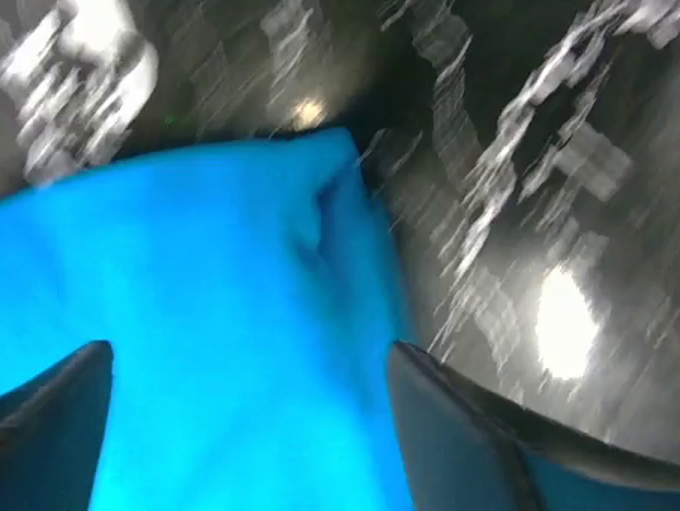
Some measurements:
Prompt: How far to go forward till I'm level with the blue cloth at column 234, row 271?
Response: approximately 3.9 centimetres

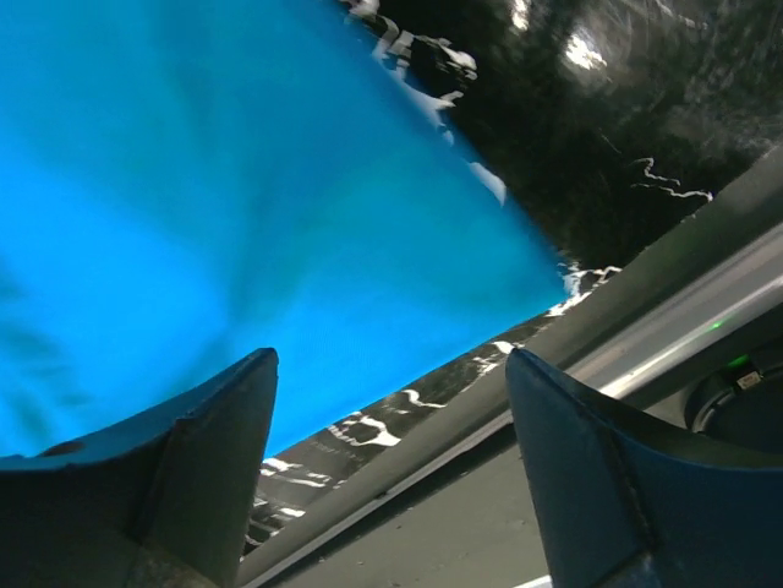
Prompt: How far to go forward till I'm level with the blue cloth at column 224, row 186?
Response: approximately 4.1 centimetres

